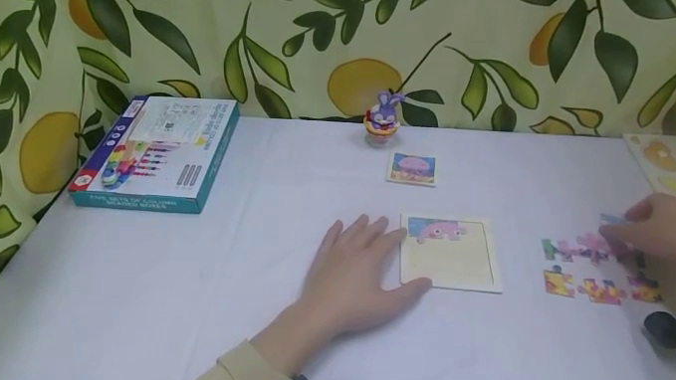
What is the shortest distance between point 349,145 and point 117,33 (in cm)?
38.4

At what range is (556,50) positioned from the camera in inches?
23.01

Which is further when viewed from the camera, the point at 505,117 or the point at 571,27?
the point at 505,117

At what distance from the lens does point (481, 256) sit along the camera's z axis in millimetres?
552

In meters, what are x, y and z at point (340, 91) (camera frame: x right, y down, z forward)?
(0.004, -0.164, 0.674)

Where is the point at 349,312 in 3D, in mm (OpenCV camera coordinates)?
(10, 130, 463)

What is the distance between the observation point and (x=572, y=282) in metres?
0.531

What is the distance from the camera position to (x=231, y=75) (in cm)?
68.6

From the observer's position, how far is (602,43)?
0.575 meters

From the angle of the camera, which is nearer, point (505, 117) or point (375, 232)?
point (375, 232)

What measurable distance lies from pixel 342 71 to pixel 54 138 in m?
0.390

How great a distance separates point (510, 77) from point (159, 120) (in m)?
0.509

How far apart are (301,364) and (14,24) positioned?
468 millimetres

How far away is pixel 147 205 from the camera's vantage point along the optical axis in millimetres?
587

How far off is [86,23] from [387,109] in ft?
1.463

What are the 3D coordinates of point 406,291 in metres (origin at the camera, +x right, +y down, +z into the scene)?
(0.072, 0.117, 0.504)

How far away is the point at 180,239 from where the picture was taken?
1.866ft

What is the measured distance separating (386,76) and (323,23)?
12.3 centimetres

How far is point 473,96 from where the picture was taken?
0.664m

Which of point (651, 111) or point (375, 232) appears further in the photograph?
point (651, 111)

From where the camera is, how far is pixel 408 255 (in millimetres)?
553
